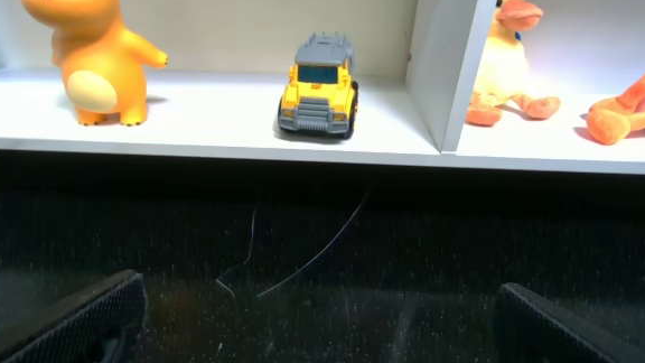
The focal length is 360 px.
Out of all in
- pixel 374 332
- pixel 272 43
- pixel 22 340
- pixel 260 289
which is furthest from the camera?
pixel 272 43

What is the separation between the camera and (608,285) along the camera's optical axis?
1.011 ft

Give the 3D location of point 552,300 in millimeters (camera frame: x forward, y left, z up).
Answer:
(291, -179, -93)

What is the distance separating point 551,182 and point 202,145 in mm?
396

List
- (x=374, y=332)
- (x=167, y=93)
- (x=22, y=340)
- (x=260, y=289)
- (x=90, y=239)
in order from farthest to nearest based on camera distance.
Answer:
(x=167, y=93), (x=90, y=239), (x=260, y=289), (x=374, y=332), (x=22, y=340)

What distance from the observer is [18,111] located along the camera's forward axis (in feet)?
1.115

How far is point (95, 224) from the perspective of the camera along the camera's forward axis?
13.61 inches

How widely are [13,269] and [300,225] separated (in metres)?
0.255

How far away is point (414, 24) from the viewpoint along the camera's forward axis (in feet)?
1.364

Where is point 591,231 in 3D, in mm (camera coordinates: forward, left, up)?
(366, -262, -49)

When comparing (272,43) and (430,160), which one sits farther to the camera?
(272,43)

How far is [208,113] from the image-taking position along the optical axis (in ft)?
1.139

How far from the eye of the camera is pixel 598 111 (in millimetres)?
319

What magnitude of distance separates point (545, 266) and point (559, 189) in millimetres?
142

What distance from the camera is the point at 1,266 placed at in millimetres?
295

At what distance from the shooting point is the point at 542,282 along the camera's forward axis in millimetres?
308

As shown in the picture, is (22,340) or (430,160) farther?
(430,160)

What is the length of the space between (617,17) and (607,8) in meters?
0.016

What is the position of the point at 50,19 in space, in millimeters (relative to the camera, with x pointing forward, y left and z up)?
(256, 201, 120)

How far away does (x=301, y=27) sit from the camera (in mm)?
422

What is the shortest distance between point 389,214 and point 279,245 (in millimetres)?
120

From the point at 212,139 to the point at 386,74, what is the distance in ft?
0.813

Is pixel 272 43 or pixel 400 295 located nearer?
pixel 400 295
